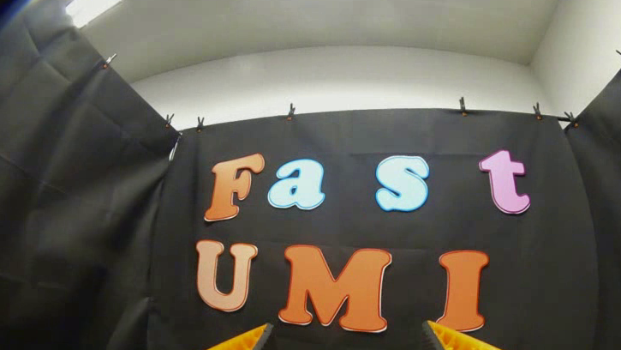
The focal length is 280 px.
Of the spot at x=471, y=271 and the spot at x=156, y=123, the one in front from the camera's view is the spot at x=471, y=271.
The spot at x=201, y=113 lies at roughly 2202 millimeters from the camera.
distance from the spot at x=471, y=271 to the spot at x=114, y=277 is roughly 1312 millimeters
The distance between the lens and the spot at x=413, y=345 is 618 millimeters.
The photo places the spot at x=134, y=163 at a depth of 1096 millimeters.
